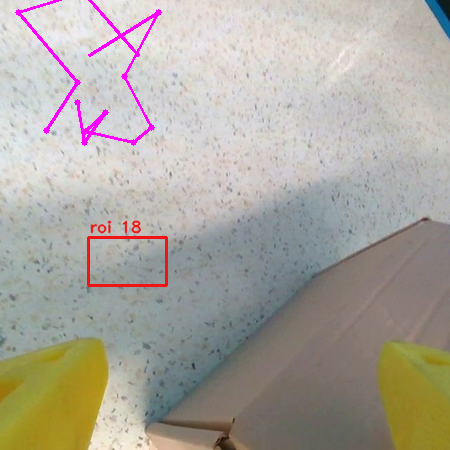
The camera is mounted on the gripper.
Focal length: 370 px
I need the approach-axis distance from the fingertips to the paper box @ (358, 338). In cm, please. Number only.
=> 3.7
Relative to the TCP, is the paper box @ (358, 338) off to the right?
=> yes
